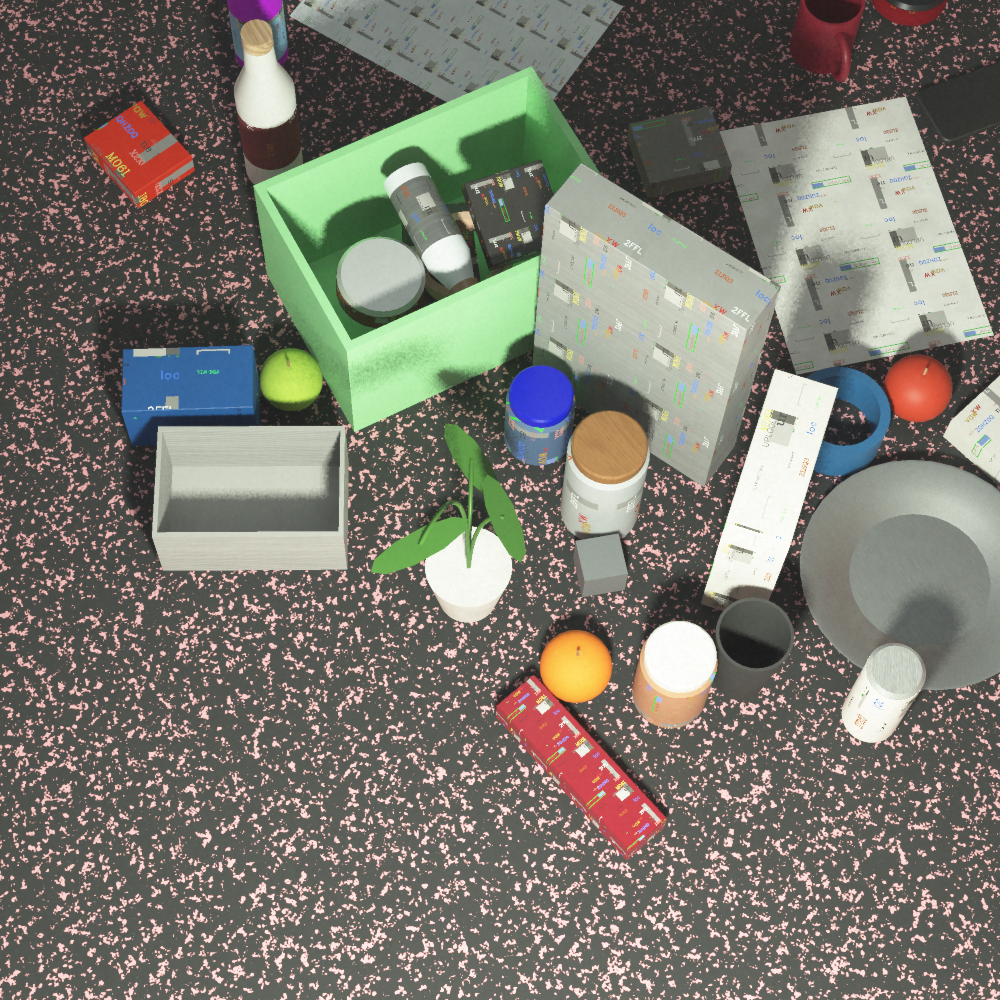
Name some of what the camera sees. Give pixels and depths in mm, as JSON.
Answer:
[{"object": "box", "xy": [580, 767], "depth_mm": 1908}]

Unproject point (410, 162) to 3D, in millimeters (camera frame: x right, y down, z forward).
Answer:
(-89, -334, 2080)

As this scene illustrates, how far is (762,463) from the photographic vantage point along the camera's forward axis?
1.858 meters

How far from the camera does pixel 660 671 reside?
6.116 ft

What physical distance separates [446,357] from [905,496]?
0.469 m

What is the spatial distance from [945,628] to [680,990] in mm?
433

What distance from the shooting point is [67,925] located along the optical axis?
6.151 feet

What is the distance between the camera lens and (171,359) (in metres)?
2.020

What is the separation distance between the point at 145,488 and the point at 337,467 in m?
0.188

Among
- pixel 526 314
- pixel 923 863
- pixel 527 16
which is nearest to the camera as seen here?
pixel 923 863

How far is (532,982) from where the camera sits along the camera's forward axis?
1864mm

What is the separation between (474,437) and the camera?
208.0 centimetres

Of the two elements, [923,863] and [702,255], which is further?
[923,863]

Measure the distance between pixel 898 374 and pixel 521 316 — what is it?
1.228 ft

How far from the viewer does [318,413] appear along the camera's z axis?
2086mm

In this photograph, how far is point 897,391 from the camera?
205.6 centimetres

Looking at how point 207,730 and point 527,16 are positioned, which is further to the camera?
point 527,16

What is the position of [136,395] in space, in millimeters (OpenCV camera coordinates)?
(-347, -100, 2003)
